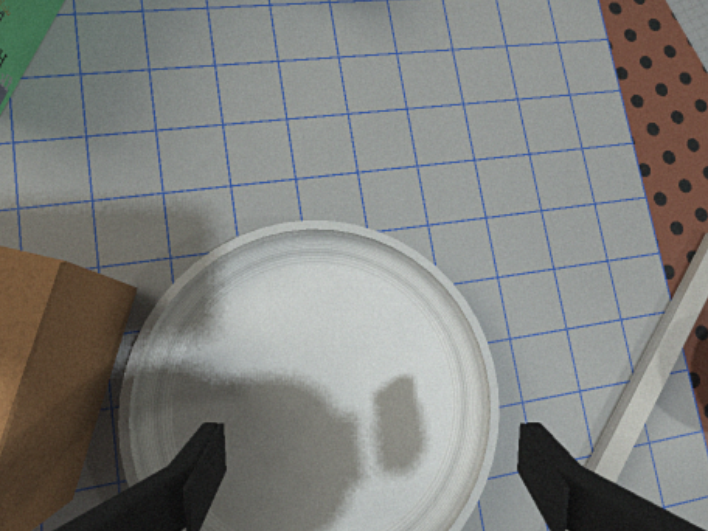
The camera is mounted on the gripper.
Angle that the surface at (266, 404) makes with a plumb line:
90°
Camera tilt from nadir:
12°
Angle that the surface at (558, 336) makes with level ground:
0°
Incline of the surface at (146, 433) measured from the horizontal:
36°
